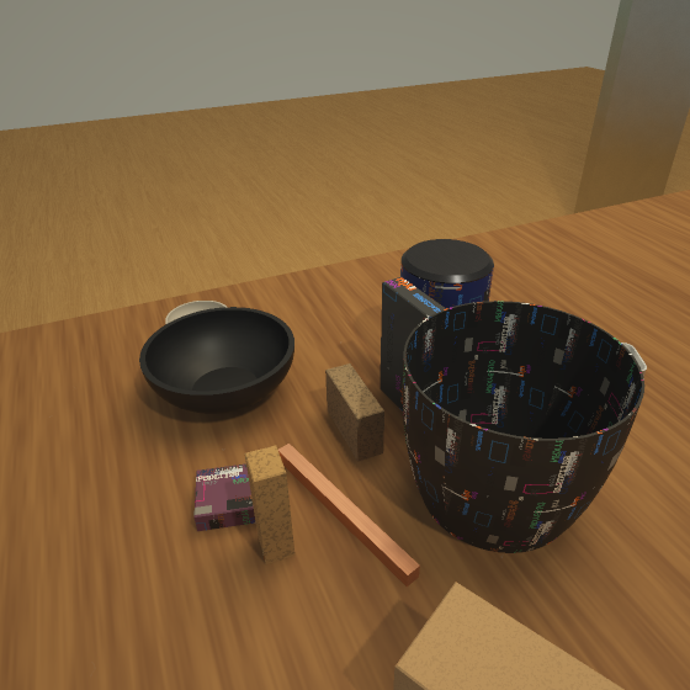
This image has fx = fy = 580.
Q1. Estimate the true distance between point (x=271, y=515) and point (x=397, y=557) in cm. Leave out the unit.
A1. 8.1

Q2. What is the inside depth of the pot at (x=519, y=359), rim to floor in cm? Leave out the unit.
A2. 11.2

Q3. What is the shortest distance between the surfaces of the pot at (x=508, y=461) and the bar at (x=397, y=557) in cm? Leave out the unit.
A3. 3.2

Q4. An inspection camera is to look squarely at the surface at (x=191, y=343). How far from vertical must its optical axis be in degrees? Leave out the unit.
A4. 55

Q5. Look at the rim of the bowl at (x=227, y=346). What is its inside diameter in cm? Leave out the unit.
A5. 11.7

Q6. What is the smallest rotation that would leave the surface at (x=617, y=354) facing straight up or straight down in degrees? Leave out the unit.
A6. 89

